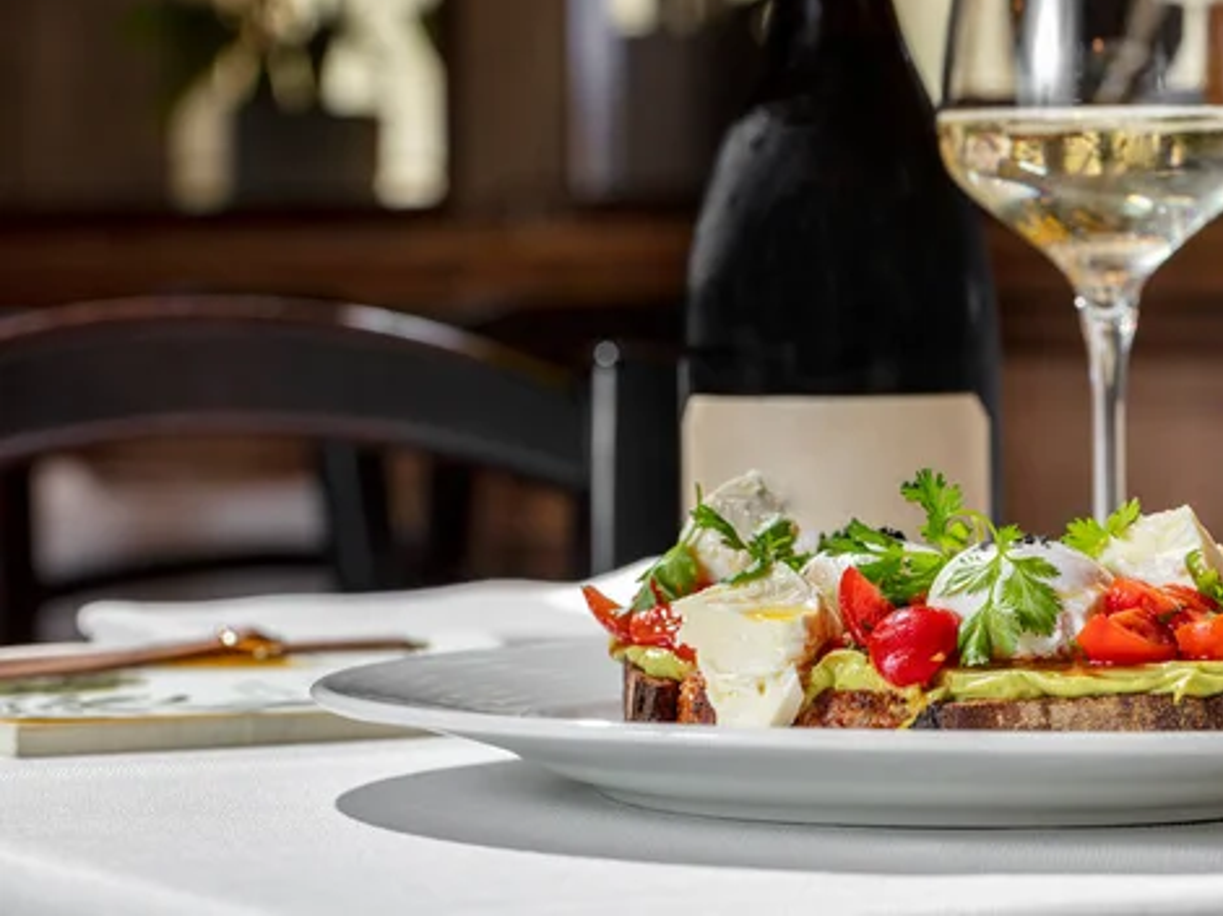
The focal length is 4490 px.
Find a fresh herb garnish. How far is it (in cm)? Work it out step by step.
Pixel: (688, 568)
Edges: (641, 581), (794, 529)
Size in the image = √((794 - 641)² + (581 - 529)²) = 162 px
True size ≈ 3.6 cm
Distance = focal length · true size / size in the image = 4490 · 3.6 / 162 = 99.8 cm
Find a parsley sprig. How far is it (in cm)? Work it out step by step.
Pixel: (987, 571)
Edges: (925, 469), (1021, 633)
Size in the image = √((1021 - 925)² + (633 - 469)²) = 190 px
True size ≈ 4.0 cm
Distance = focal length · true size / size in the image = 4490 · 4.0 / 190 = 94.5 cm
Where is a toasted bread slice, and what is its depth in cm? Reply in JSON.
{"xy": [1036, 711], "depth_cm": 93.2}
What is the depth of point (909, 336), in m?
1.496
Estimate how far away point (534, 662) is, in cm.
109.5
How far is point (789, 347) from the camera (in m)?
1.494
